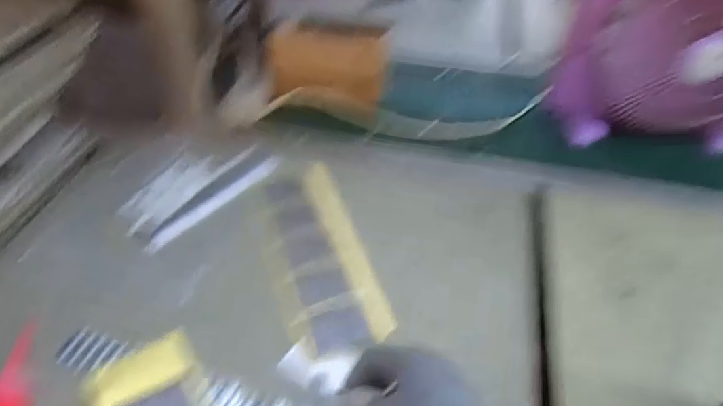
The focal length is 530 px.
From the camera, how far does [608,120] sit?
2.557 feet

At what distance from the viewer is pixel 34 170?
649 mm

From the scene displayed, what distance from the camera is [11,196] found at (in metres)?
0.617

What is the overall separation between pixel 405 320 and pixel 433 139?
0.351 m

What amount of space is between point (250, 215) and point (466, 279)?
271mm

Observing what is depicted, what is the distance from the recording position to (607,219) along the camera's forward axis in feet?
2.183

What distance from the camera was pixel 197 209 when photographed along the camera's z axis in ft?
2.206

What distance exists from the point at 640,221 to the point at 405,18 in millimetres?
696

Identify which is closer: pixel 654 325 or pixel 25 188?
pixel 654 325

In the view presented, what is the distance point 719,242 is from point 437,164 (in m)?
0.361

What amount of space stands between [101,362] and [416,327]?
30.6 centimetres

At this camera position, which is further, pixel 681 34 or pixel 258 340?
pixel 681 34

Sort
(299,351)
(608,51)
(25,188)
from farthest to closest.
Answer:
(608,51) → (25,188) → (299,351)

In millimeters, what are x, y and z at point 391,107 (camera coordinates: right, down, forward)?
(47, -152, 840)

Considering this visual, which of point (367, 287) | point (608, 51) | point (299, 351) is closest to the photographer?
point (299, 351)

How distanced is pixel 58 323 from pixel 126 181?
224 mm

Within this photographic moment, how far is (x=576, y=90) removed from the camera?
0.778m

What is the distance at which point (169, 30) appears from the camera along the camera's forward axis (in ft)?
2.377

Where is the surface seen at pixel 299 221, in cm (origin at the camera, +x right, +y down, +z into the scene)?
(-7.4, 2.3, 63.5)

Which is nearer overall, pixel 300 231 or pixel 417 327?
pixel 417 327

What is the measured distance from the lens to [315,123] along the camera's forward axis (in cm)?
81.1

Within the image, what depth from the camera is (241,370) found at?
1.651 feet

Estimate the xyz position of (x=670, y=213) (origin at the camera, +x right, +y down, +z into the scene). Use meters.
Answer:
(0.403, 0.014, 0.690)
